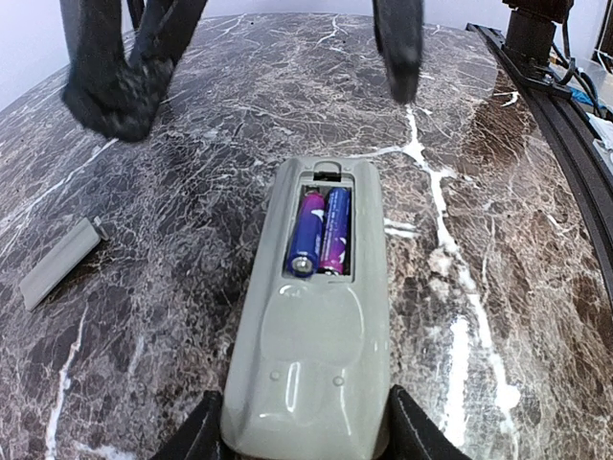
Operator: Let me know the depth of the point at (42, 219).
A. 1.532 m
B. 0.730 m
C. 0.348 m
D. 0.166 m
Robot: D.
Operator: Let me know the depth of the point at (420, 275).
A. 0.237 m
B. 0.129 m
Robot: B.
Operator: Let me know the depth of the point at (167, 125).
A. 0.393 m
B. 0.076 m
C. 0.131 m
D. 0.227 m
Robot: D.
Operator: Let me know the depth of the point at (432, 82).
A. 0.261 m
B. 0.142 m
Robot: A.
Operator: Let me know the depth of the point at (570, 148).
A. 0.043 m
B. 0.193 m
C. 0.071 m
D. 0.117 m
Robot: B.
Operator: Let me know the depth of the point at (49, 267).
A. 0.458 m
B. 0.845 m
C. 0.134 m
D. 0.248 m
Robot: C.
